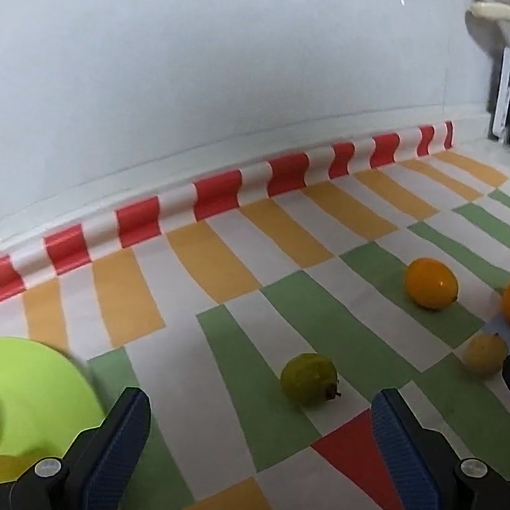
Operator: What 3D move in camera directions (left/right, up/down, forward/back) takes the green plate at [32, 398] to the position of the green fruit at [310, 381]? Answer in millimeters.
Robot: right 158, up 18 and back 5
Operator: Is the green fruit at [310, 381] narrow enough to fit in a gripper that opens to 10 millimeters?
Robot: no
